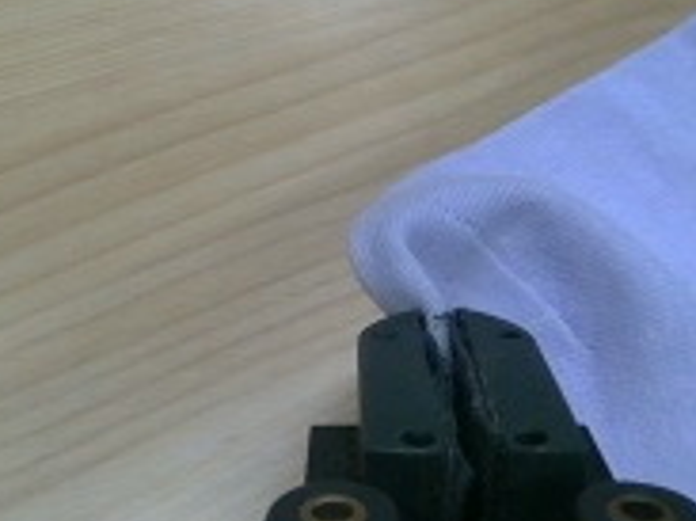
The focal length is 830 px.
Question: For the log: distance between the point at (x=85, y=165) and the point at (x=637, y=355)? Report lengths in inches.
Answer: About 5.2 in.

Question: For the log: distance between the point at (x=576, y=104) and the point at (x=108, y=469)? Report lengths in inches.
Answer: About 4.4 in.

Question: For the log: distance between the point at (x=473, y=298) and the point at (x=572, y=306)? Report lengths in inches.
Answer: About 0.6 in.

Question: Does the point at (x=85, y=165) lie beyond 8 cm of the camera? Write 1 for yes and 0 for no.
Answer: 1

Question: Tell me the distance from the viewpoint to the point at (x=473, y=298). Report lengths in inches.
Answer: Roughly 4.9 in from the viewpoint.

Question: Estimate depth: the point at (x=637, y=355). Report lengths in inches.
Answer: 5.0 in or so.

